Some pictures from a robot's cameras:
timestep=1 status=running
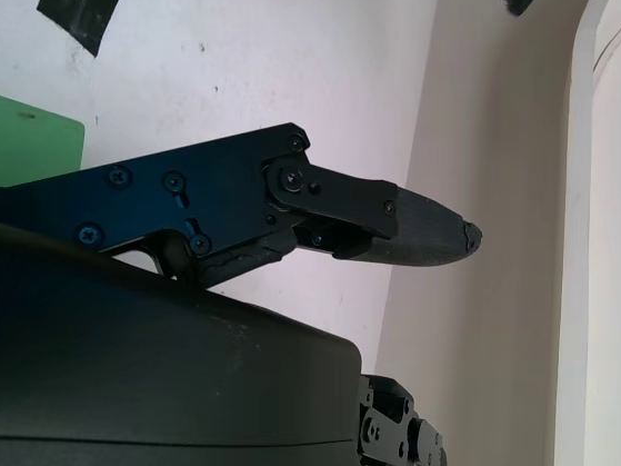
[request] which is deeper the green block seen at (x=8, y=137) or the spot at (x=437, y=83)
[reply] Farther: the spot at (x=437, y=83)
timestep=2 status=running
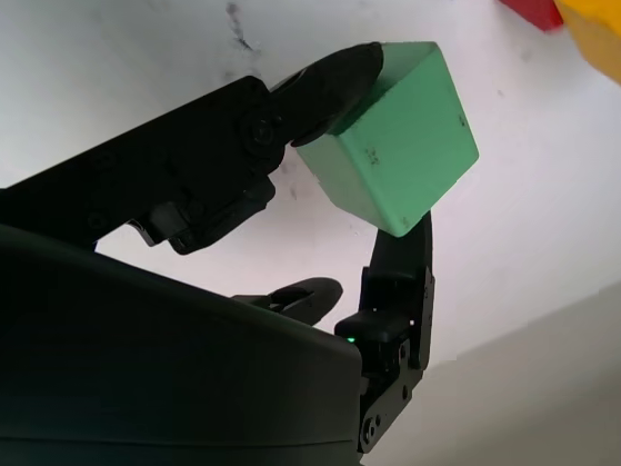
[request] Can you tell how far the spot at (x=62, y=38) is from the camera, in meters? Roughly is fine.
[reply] Roughly 0.18 m from the viewpoint.
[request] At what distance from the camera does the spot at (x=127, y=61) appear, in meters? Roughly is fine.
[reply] 0.19 m.
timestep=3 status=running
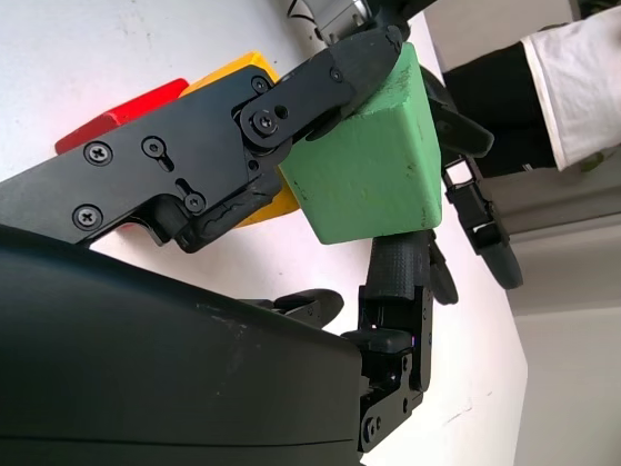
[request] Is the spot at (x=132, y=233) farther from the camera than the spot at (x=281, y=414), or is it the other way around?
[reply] The spot at (x=132, y=233).
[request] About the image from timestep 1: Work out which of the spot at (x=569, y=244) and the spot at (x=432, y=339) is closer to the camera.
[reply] That would be the spot at (x=569, y=244).
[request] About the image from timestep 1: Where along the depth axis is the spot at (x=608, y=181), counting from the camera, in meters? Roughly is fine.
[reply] Maybe 0.81 m.
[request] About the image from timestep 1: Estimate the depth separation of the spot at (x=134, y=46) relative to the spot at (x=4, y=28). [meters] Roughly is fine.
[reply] 0.05 m farther.
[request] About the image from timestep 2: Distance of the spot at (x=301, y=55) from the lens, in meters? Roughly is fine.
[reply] The spot at (x=301, y=55) sits about 0.21 m away.
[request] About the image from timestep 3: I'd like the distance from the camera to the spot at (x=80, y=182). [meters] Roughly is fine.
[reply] 0.07 m, roughly.
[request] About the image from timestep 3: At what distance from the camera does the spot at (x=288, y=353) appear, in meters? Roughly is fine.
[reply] 0.08 m from the camera.
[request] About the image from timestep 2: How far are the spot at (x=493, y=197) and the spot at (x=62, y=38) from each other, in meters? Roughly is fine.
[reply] Roughly 0.32 m in a straight line.
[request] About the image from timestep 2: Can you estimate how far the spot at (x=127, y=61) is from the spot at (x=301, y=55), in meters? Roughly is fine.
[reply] Roughly 0.08 m in a straight line.
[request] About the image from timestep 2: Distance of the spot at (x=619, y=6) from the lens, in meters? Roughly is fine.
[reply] I'd say 0.15 m.
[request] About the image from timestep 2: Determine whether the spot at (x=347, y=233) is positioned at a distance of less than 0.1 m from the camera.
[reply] Nope.
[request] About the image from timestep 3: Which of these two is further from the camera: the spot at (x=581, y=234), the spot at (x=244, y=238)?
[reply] The spot at (x=581, y=234) is deeper.
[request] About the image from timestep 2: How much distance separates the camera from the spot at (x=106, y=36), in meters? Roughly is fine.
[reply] 0.18 m, roughly.
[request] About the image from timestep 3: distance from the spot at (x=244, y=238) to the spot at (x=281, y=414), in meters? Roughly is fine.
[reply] About 0.21 m.
